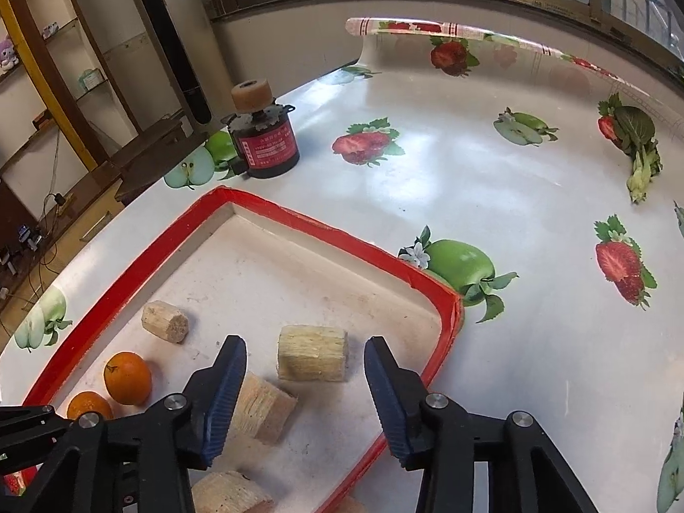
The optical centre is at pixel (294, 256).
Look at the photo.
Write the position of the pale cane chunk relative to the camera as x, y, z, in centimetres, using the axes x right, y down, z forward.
0.4, 4.2, 14.3

